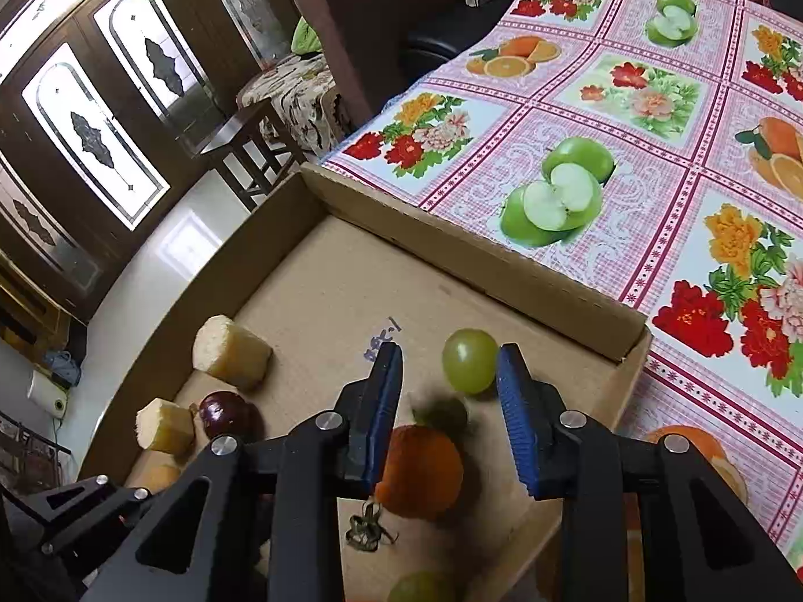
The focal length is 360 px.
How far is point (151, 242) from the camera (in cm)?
208.3
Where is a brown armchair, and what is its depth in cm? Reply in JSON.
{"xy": [366, 7], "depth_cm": 94.2}
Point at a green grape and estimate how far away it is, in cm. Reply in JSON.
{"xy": [470, 360], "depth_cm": 12.6}
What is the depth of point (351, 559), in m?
0.102
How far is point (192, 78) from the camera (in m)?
1.979
